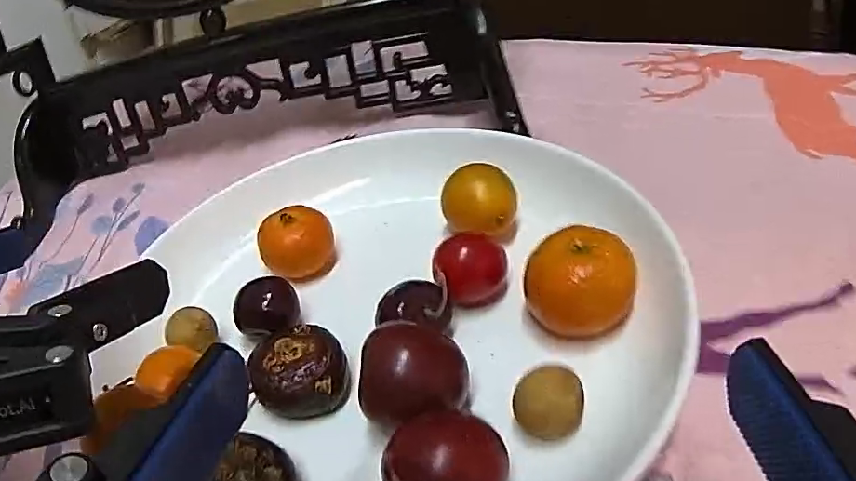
**Question:** Give me the depth of the red round fruit at pixel 471,262. (Unit: centimeters) Digits only.
**Answer:** 23

**Question:** width of the red round fruit at pixel 471,262 in centimeters? Digits only.
**Answer:** 3

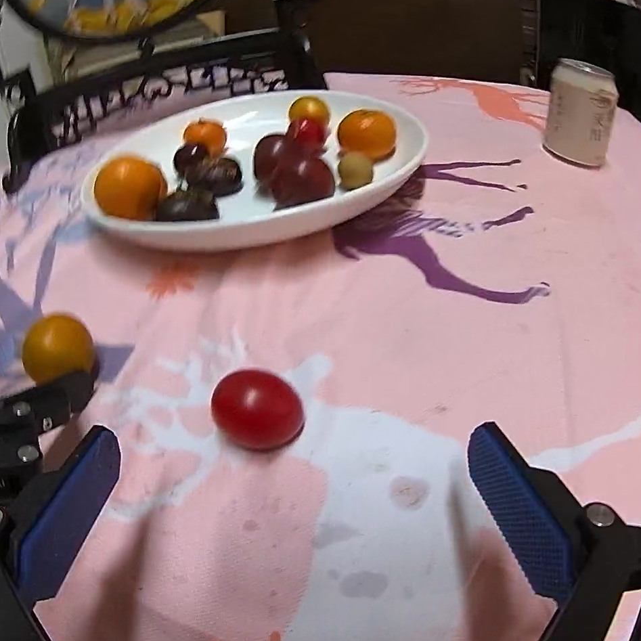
**Question:** Give me the depth of the plate at pixel 248,220. (Unit: centimeters) Digits only.
**Answer:** 19

**Question:** width of the red tomato at pixel 255,406 in centimeters? Digits only.
**Answer:** 3

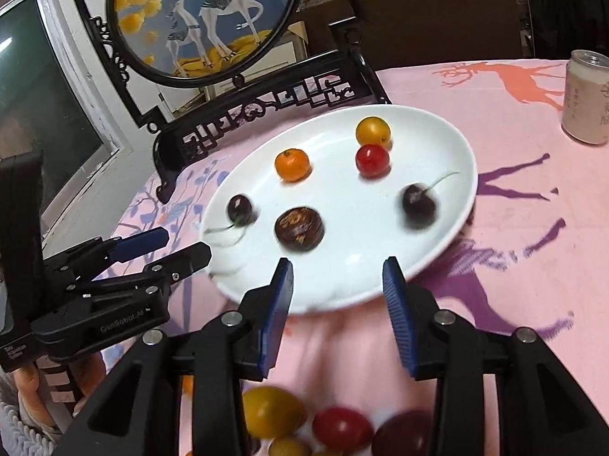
**Question:** Give me the depth of the white plate. (Unit: centimeters) Digits only.
**Answer:** 20

